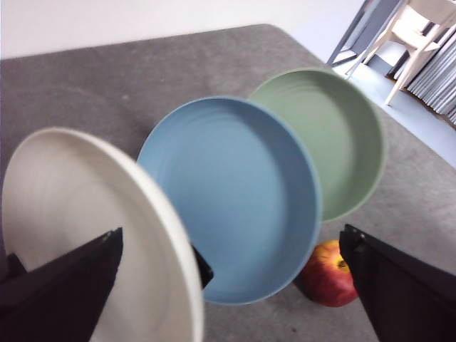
Side of the apple with respect to the end effector: left or right? Right.
How far across, left or right, is the green plate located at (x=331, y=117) from the jaws? I need it in centimeters. No need to be exact. 13 cm to the right.
How far should I advance the hand so its fingertips are level with the green plate? I need it in centimeters. No need to be exact. Roughly 30 cm.
Depth of the apple from the viewer? I need it in centimeters. No need to be exact. Roughly 37 cm.
